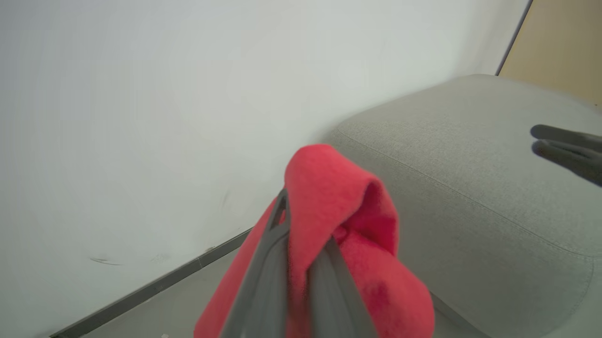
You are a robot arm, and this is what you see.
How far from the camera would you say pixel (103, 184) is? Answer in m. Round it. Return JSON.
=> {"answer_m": 0.36}
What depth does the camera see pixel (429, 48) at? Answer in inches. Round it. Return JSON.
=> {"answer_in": 30}
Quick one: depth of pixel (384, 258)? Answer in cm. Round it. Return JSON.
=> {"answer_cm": 9}
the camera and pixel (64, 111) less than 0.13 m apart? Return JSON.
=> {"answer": false}
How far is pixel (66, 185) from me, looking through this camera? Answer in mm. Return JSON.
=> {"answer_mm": 331}
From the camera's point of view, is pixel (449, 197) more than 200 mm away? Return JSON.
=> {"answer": true}
